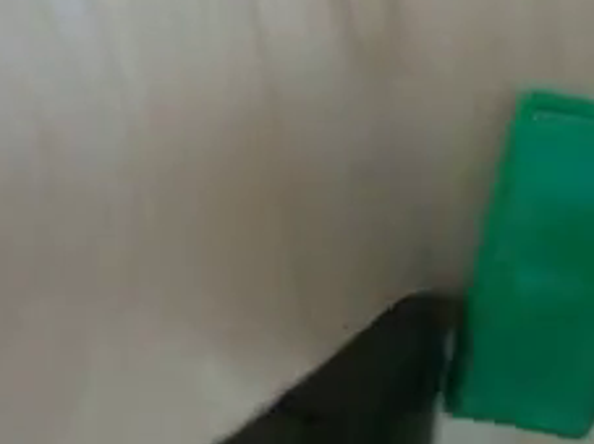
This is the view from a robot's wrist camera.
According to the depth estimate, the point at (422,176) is 10.6 cm from the camera.
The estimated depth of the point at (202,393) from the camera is 11.6 cm.
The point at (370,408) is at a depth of 7.3 cm.
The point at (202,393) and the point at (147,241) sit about 2.1 cm from each other.
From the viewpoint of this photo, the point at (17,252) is 11.3 cm away.
